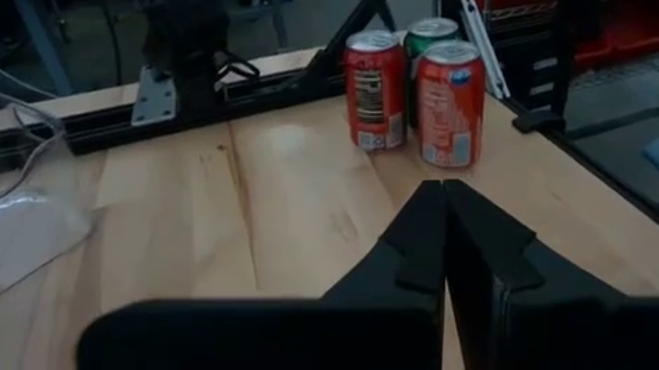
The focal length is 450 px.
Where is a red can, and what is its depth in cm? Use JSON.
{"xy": [450, 67], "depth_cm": 41.4}
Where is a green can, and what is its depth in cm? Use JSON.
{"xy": [434, 30], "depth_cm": 47.9}
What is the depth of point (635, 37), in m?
2.04
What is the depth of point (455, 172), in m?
0.47
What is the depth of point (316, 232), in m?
0.41
